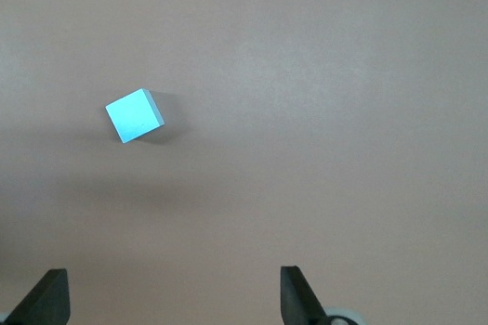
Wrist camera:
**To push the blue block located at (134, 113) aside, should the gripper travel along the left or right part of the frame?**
left

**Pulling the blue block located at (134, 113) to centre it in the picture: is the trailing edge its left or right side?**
left

